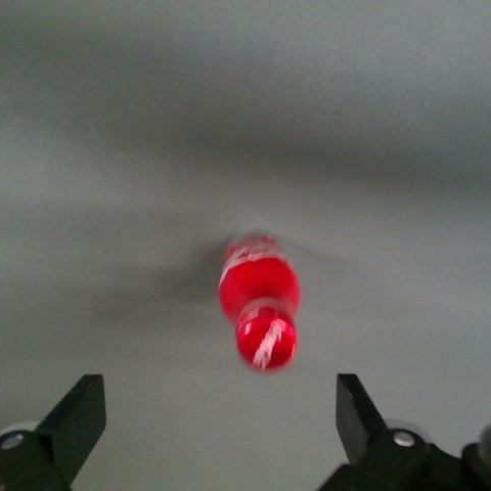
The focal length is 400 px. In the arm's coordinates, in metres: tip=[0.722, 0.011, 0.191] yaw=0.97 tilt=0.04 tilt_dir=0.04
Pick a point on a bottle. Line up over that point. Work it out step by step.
Bottle: pixel (259, 297)
Spot straight below the gripper: (225, 273)
Error right in the picture ≈ 0.021 m
Error up in the picture ≈ 0.019 m (measured parallel to the ground, though from here the point appears below the landing spot)
Picture right, in the arm's axes = (cos(yaw), sin(yaw)) = (cos(0.97), sin(0.97)) = (0.565, 0.825)
Picture up, in the arm's axes = (-sin(yaw), cos(yaw)) = (-0.825, 0.565)
Move = error right × picture right + error up × picture up = 0.021 × (0.565, 0.825) + 0.019 × (-0.825, 0.565) = (-0.004, 0.028) m
New position = tip + move = (0.722, 0.011) + (-0.004, 0.028) = (0.718, 0.039) m
Length of the move = √((-0.004)² + 0.028²) = 0.028 m
Already lined up (within 0.02 m)? 0.028 ≥ 0.02, so no
